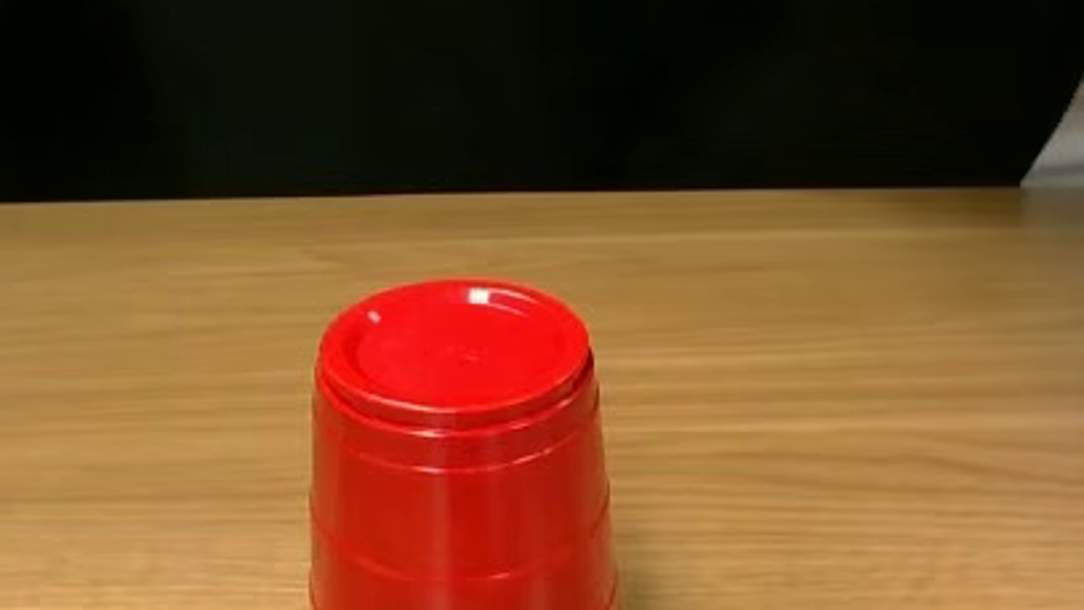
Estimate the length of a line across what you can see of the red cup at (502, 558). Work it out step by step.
Physical size ≈ 7.0 cm
Edges: (312, 558), (611, 558)
Size in pixels = 611 - 312 = 299 px
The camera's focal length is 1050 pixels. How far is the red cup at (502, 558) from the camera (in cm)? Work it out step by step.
Distance = focal length · physical size / size in pixels = 1050 · 7.0 / 299 = 24.6 cm
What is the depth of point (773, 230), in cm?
55.2
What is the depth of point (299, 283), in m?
0.52
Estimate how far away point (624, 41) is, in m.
0.62
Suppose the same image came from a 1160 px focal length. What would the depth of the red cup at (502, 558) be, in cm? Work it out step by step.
Distance = focal length · physical size / size in pixels = 1160 · 7.0 / 299 = 27.2 cm
